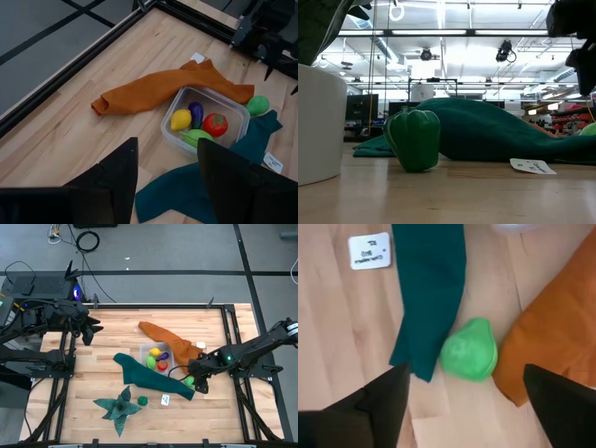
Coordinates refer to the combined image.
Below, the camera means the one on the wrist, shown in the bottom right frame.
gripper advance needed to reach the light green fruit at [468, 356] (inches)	2.3
